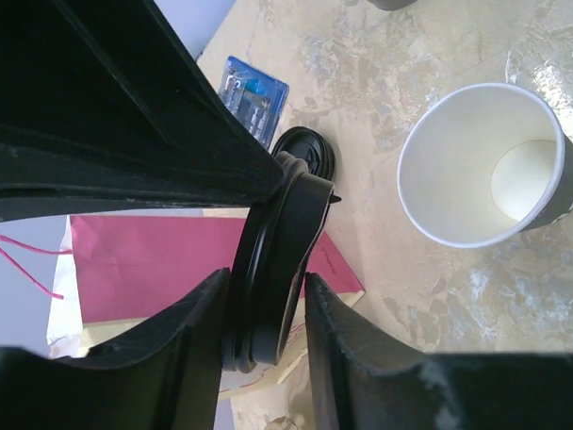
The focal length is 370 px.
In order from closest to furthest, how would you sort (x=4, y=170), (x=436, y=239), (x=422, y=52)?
(x=4, y=170), (x=436, y=239), (x=422, y=52)

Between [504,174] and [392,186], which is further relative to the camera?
[392,186]

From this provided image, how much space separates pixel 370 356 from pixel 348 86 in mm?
393

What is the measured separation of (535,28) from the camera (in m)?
0.272

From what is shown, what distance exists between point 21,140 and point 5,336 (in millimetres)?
539

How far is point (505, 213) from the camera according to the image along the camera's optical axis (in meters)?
0.283

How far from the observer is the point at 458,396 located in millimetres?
31

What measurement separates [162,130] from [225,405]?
61.3cm

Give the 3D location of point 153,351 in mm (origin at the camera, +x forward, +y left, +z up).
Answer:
(71, 26, -27)

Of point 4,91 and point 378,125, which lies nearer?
point 4,91

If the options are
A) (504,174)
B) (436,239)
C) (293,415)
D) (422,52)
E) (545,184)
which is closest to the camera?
(436,239)

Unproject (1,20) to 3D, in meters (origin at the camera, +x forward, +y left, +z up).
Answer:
(0.081, 0.063, 0.043)

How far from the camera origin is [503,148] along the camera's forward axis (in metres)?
0.276

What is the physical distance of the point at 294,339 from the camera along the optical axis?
0.393 meters

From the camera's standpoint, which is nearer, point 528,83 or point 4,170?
point 4,170

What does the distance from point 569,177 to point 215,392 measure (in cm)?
20.4

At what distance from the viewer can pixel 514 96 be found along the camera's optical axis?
0.189m

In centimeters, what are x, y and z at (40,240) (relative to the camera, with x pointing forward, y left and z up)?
(53.3, 36.0, -3.8)

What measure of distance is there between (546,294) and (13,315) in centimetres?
60.1

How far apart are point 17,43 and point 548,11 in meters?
0.329

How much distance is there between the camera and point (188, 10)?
0.696 meters

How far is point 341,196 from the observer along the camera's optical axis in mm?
421

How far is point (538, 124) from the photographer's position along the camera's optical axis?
22.6cm
